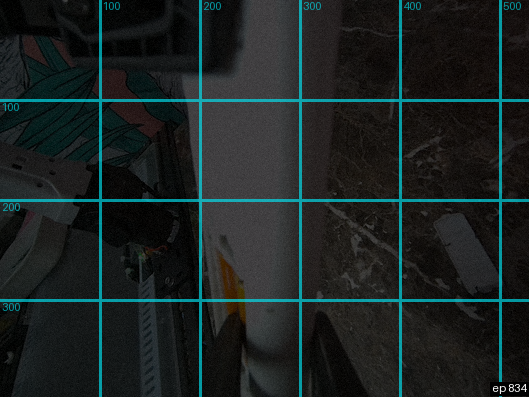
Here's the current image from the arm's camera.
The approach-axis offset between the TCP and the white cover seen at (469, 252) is ten centimetres.
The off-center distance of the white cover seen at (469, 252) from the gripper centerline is sixteen centimetres to the right.
